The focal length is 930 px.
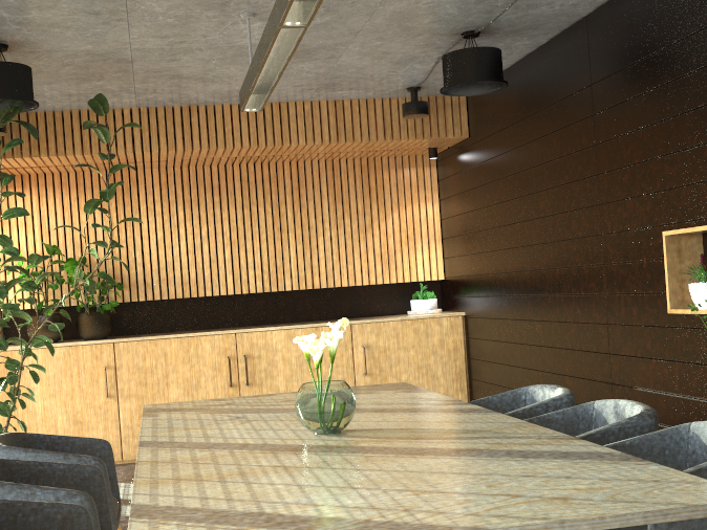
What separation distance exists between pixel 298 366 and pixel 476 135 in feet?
9.72

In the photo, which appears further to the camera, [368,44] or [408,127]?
[408,127]

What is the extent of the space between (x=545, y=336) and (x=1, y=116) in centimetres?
469

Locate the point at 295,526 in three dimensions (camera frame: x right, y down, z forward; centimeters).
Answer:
(-17, 77, 269)

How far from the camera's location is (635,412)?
465 centimetres

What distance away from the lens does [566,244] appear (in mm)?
7517

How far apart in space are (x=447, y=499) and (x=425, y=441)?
1099 millimetres

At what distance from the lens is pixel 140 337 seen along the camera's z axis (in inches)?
367

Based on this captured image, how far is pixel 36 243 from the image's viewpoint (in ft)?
31.9

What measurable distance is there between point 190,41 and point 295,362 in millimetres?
3942

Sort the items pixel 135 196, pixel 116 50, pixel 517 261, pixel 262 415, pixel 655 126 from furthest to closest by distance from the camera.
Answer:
pixel 135 196, pixel 517 261, pixel 116 50, pixel 655 126, pixel 262 415

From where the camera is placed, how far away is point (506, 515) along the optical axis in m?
2.68

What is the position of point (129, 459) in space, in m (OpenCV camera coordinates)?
(-2.27, 1.97, 9.25)

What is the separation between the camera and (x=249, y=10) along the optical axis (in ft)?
20.3

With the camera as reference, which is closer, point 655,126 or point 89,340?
point 655,126

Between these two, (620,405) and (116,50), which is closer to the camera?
(620,405)

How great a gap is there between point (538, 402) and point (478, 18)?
2981 mm

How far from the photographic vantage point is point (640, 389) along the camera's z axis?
6526 mm

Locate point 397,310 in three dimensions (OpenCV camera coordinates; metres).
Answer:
(0.50, 0.53, 10.73)

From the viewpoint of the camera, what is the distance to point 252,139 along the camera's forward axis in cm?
911

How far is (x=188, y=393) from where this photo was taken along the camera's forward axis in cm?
940

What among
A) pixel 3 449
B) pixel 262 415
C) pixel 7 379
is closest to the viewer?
pixel 3 449

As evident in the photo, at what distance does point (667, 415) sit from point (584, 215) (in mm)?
1718
